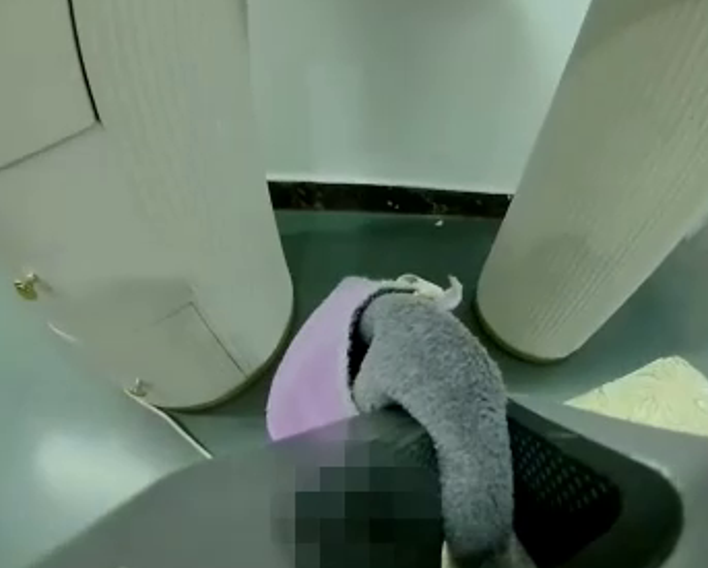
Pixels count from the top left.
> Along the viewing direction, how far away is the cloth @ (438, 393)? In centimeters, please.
From the lens, the cloth @ (438, 393) is about 8.5 centimeters away.
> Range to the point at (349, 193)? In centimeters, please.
The point at (349, 193) sits 82.7 centimeters from the camera.
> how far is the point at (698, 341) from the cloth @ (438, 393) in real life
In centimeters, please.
The straight-line distance between the cloth @ (438, 393) and the point at (698, 341) is 108.0 centimeters.
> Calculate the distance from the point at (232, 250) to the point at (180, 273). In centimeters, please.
In the real scene, the point at (232, 250) and the point at (180, 273) are separated by 7.8 centimeters, point to point.
